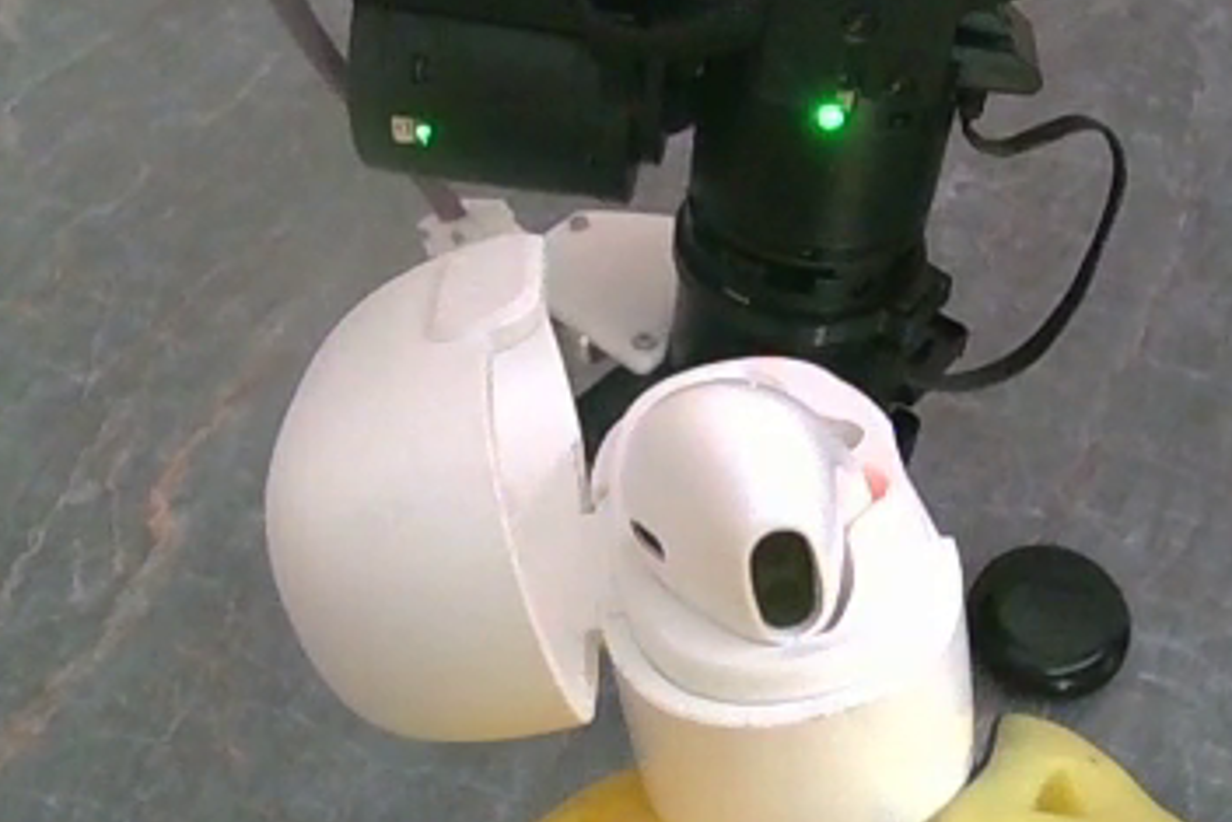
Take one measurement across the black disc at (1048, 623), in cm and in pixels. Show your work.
Real span: about 4.6 cm
Edges: (1048, 547), (1048, 697)
Span in the image = 697 - 547 = 150 px
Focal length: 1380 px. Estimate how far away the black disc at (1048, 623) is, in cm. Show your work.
Distance = focal length * real span / span in the image = 1380 * 4.6 / 150 = 42.3 cm
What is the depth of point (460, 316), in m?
0.081
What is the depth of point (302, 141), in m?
0.541
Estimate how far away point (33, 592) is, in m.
0.409
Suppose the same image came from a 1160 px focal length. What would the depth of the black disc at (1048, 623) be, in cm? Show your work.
Distance = focal length * real span / span in the image = 1160 * 4.6 / 150 = 35.6 cm
